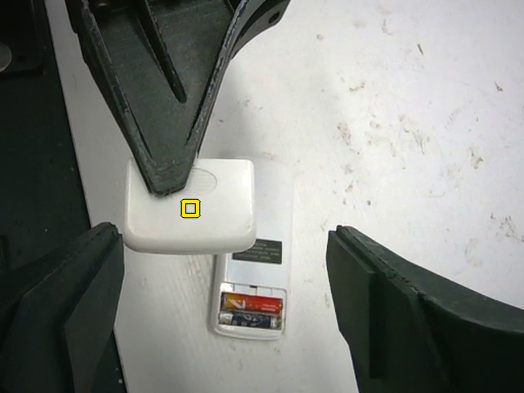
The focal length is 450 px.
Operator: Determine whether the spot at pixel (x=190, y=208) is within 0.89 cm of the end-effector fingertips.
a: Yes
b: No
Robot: b
